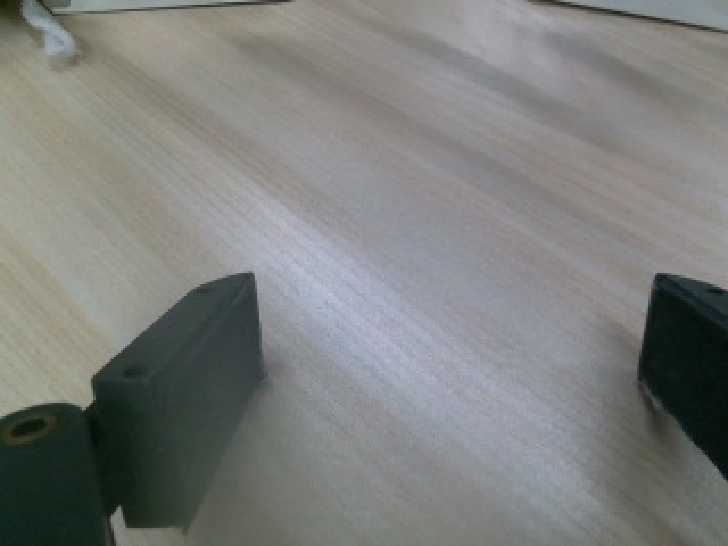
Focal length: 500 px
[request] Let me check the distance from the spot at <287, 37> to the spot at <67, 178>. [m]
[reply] 0.077
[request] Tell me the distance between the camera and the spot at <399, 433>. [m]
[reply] 0.098
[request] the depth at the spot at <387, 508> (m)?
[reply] 0.092
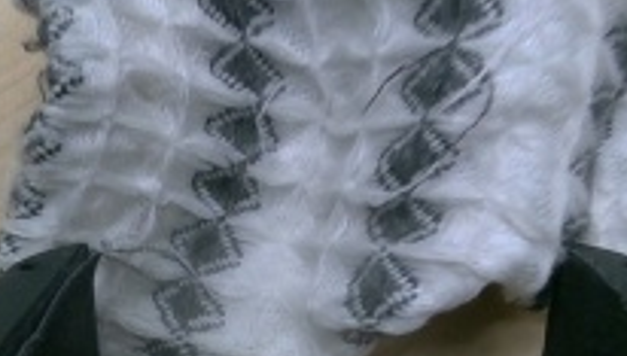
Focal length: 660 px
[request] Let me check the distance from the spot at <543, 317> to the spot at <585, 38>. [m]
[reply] 0.052
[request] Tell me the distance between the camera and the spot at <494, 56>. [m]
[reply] 0.083
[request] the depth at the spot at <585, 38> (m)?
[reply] 0.086
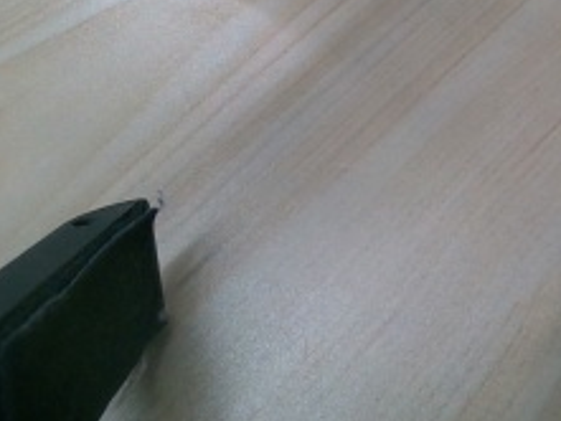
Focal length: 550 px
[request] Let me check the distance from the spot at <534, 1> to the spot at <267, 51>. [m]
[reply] 0.065
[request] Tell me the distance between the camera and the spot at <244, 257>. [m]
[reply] 0.107
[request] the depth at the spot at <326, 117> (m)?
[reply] 0.117
